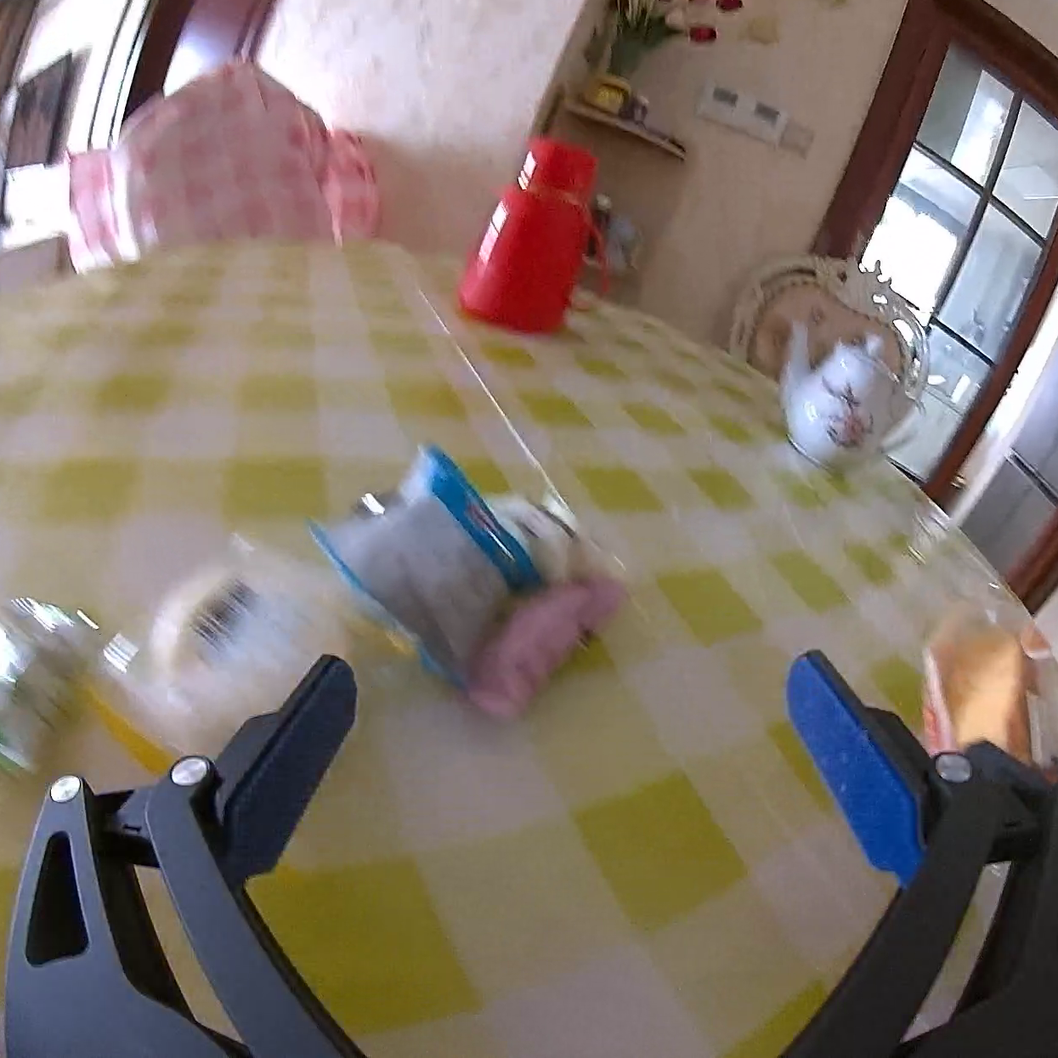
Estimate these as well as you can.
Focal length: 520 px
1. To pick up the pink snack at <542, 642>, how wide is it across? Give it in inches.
I'd say 1.1 inches.
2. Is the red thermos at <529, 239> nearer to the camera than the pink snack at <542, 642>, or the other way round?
That would be the pink snack.
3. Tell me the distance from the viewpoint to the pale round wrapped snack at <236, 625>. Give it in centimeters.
Maybe 13.1 centimeters.
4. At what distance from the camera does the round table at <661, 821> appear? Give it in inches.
I'd estimate 6.8 inches.
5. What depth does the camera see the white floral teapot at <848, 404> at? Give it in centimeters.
Maybe 53.1 centimeters.
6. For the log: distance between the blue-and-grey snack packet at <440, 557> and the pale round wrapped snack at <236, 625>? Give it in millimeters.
Just about 81 millimeters.
